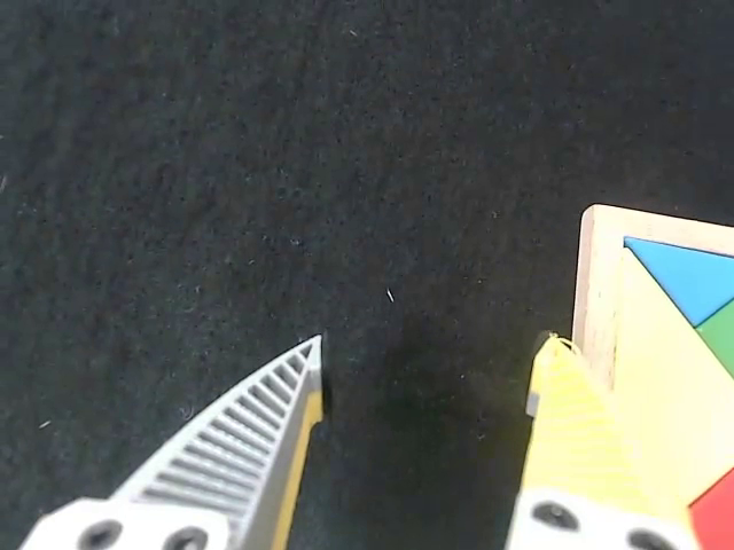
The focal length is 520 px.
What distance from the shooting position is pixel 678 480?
0.16 m

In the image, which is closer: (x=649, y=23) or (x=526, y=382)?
(x=526, y=382)

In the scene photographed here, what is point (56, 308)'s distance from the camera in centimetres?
16.5

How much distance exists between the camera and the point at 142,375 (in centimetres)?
16.2

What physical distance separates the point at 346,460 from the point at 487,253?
0.08m

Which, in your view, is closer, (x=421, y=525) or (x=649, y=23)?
(x=421, y=525)

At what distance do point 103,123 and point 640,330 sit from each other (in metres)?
0.19

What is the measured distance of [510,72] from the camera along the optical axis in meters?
0.19

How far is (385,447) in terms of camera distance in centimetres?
15.9

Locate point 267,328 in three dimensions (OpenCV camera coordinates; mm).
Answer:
(-28, 19, 166)

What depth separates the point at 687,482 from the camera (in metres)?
0.16

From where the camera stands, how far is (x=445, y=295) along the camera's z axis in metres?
0.17

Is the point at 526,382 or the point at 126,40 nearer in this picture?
the point at 526,382

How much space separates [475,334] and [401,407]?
0.03m

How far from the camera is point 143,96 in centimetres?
18.3

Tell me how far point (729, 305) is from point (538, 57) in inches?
4.17

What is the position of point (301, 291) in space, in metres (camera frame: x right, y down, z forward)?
(-0.017, 0.008, 0.169)

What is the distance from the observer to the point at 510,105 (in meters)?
0.19

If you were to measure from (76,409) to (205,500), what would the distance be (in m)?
0.10

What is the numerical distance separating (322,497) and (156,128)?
0.13 m

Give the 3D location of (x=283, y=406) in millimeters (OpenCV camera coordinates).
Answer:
(-14, 27, 102)
